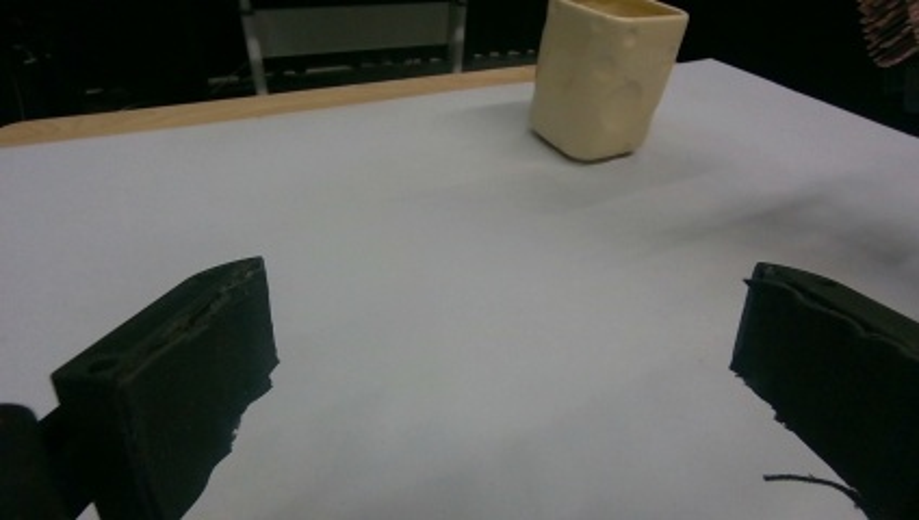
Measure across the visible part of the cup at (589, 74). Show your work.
True span ≈ 9.9 cm
Edges: (537, 64), (662, 90)
Apparent span = √((662 - 537)² + (90 - 64)²) = 128 px
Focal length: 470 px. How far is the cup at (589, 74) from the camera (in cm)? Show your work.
Depth = focal length × true span / apparent span = 470 × 9.9 / 128 = 36.4 cm
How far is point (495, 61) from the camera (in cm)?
238.7
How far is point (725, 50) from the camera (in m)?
0.946
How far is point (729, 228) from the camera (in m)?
0.330
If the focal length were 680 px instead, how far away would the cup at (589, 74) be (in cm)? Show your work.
Depth = focal length × true span / apparent span = 680 × 9.9 / 128 = 52.6 cm
